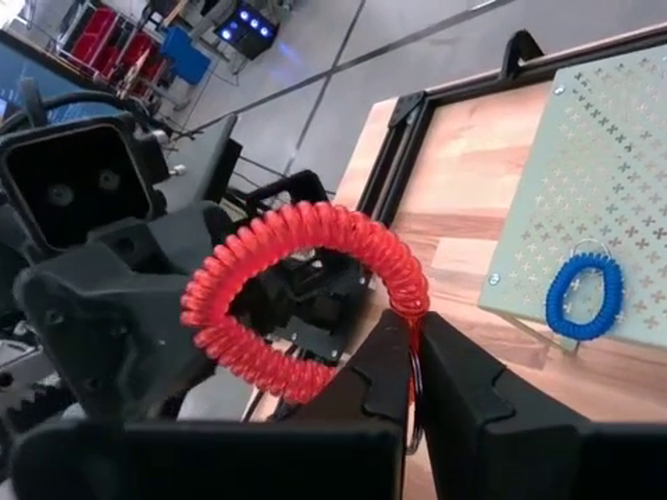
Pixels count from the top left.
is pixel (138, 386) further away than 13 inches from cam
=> No
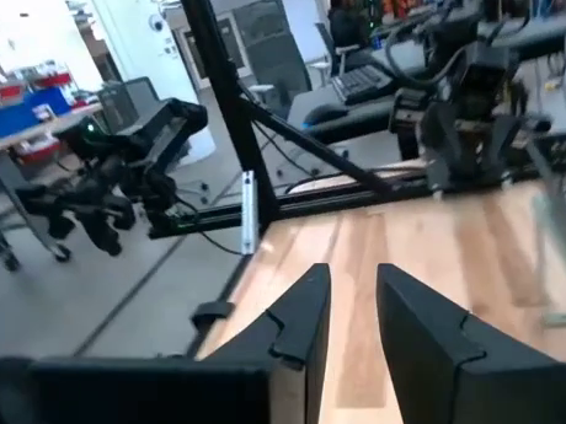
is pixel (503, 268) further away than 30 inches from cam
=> No
